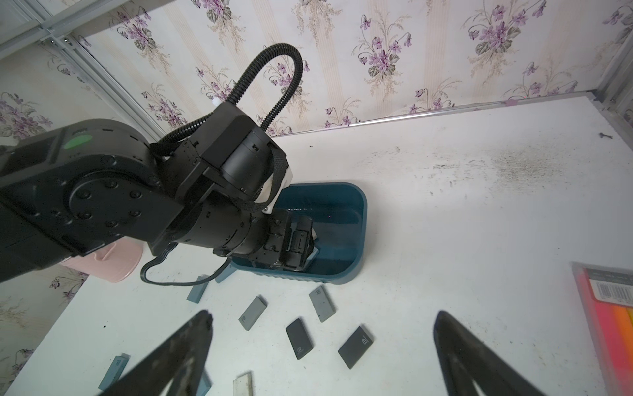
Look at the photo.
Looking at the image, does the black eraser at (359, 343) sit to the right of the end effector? Yes
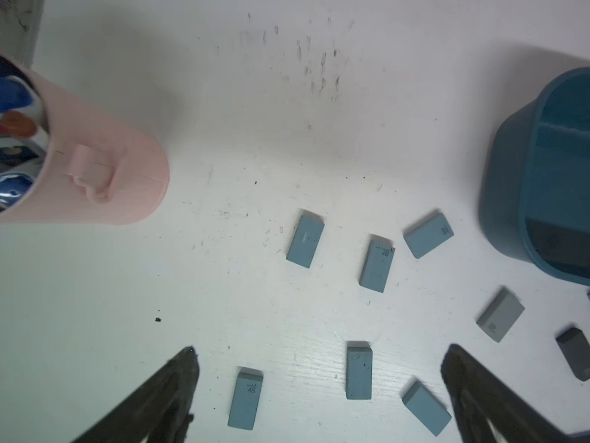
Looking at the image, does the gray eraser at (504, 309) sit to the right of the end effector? Yes
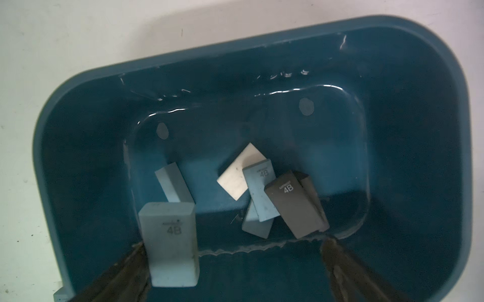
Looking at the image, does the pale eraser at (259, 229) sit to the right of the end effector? Yes
